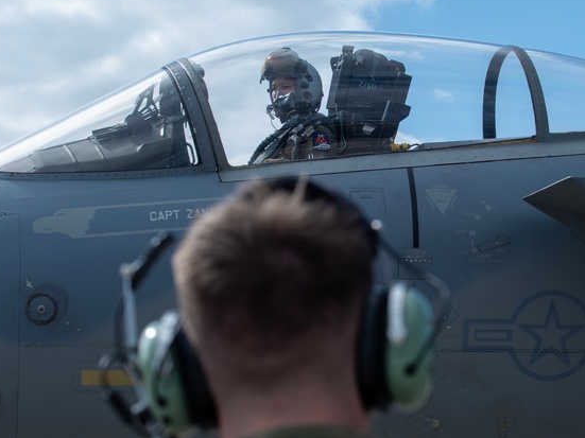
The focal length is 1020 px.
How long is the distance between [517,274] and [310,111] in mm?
1392

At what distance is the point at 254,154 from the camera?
526 cm

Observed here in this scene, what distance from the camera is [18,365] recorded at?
4608mm

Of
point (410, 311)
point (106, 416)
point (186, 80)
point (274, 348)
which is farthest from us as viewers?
point (186, 80)

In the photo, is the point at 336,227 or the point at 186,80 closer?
the point at 336,227

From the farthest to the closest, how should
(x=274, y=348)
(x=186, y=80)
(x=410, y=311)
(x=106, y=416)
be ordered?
(x=186, y=80) > (x=106, y=416) > (x=410, y=311) > (x=274, y=348)

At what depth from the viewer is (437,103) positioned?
5.54 m

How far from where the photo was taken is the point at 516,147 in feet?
17.6

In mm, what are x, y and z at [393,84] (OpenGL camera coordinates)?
(557, 744, -5602)

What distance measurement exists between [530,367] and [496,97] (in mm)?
1564

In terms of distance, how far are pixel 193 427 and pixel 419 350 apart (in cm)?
45

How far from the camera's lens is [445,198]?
5033 mm

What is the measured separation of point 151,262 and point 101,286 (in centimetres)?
281

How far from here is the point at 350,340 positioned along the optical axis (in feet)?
4.83

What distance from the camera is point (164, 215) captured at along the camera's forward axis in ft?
16.0

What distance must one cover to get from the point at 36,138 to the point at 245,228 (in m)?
4.30

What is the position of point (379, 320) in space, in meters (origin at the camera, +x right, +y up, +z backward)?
(0.14, -0.16, -1.62)

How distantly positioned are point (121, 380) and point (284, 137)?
1581mm

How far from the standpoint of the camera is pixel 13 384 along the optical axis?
460cm

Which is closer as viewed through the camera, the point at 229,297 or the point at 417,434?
the point at 229,297

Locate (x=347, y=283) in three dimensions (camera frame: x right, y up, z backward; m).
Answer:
(0.08, -0.09, -1.44)

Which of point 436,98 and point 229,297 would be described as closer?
point 229,297

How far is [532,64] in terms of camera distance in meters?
5.76
